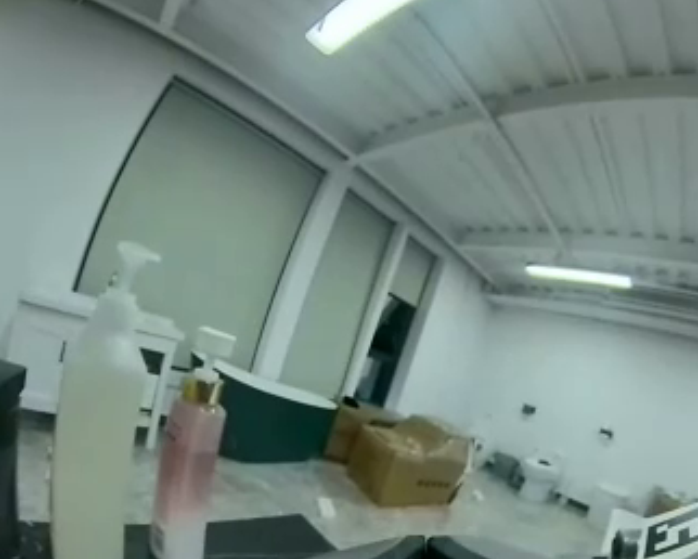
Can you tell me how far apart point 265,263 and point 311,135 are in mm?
1238

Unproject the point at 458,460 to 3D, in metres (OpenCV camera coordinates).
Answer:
(0.832, 1.394, 2.169)

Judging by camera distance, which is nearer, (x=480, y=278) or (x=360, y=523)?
(x=360, y=523)

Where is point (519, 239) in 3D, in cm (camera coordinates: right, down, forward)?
(183.8, -52.2, 339.1)

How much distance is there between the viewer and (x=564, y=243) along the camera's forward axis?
2935mm

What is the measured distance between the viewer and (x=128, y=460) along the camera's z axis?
22.8 cm

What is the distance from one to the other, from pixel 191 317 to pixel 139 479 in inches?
54.28

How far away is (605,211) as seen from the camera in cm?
242.0

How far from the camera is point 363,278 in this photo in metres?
3.600

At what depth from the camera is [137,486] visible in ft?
4.588

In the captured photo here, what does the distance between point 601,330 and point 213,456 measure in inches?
183.39

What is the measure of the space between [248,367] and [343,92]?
7.980 feet

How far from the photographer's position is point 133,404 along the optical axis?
0.769ft

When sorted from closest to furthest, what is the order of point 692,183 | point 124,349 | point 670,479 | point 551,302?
1. point 124,349
2. point 692,183
3. point 670,479
4. point 551,302

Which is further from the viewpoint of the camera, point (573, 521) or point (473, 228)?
point (473, 228)

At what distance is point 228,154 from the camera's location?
280.5 cm

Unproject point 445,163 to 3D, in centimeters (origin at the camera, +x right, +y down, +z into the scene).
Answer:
(84.2, -109.8, 299.4)

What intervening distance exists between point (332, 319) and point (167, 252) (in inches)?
63.96

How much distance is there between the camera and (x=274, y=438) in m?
2.218

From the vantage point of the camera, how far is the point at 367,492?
2057 mm

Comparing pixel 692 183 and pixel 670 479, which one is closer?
pixel 692 183

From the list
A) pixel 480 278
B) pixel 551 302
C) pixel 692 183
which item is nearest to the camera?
pixel 692 183

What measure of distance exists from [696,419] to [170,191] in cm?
564.4
